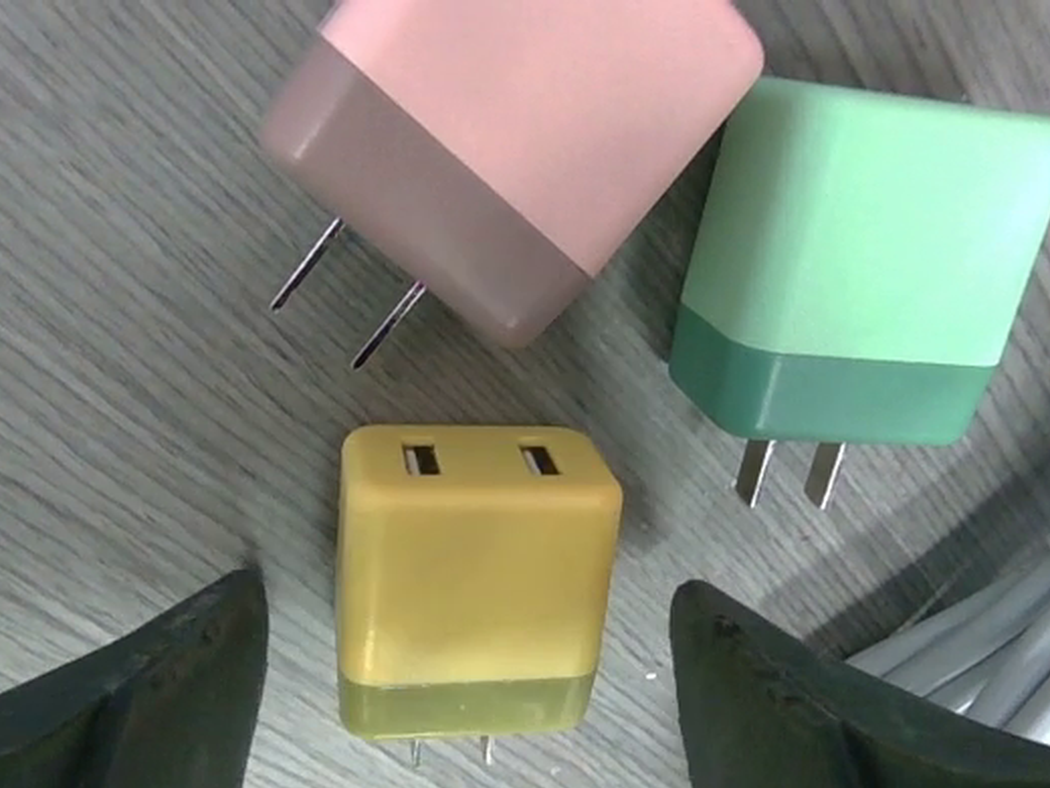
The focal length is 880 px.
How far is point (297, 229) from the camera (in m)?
0.122
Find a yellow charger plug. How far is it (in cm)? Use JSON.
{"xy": [479, 546], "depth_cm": 12.2}
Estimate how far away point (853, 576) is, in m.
0.172
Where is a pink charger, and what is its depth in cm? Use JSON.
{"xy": [521, 142], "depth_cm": 9.5}
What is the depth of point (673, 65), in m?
0.094
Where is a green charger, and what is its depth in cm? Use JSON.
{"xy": [859, 243], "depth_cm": 10.8}
